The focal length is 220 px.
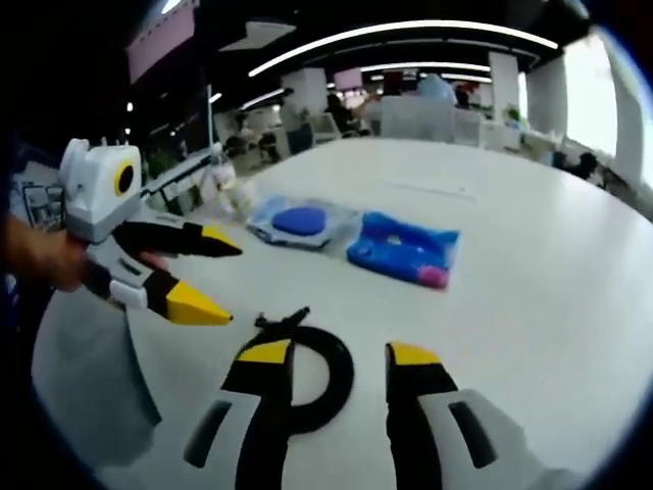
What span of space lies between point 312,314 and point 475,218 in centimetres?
30.6

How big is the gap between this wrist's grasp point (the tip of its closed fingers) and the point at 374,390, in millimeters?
67

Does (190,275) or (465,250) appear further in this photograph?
(190,275)

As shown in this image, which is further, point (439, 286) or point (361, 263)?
point (361, 263)

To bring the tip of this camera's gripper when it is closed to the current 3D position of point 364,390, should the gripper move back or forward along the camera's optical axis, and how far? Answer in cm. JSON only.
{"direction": "forward", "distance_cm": 2.1}

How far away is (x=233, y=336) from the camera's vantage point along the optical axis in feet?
0.683

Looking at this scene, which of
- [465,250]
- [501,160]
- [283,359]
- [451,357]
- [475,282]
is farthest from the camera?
[501,160]

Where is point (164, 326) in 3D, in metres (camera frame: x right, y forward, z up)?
(-0.246, 0.223, -0.111)

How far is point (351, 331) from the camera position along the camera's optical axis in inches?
7.84

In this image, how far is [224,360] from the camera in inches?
7.21

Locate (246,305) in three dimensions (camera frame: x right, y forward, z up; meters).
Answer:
(-0.110, 0.244, -0.070)

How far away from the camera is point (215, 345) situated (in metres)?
0.199

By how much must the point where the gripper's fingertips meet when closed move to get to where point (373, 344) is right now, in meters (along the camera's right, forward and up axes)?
(0.024, 0.056, -0.033)

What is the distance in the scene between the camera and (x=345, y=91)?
2.814m

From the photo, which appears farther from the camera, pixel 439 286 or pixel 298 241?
pixel 298 241

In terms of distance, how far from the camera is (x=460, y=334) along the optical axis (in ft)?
0.560

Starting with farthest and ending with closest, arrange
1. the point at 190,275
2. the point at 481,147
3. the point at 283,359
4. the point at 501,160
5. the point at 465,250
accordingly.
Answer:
the point at 481,147, the point at 501,160, the point at 190,275, the point at 465,250, the point at 283,359

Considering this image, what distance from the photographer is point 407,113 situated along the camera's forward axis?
1030 mm

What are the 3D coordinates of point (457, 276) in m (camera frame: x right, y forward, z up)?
(0.145, 0.228, -0.033)

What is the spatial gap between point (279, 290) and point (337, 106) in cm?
293.3

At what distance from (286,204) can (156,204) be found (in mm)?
1635

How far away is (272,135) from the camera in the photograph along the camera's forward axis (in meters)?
3.890

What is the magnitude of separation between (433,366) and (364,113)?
274.5cm

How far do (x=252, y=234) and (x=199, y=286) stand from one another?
14.2cm

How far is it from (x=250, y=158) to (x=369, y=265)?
16.489ft

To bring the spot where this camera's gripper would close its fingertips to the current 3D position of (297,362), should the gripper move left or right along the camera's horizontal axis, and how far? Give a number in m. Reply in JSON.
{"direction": "left", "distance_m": 0.047}

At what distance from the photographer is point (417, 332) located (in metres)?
0.184
